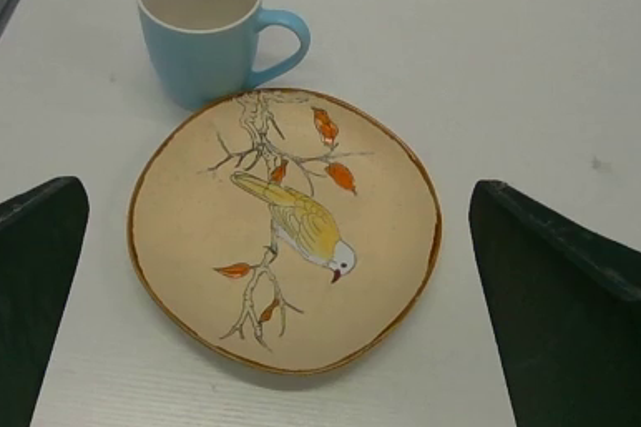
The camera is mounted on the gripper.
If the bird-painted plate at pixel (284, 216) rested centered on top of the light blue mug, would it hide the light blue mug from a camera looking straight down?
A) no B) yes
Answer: B
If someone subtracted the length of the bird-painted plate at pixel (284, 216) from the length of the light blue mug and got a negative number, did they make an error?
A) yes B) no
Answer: B
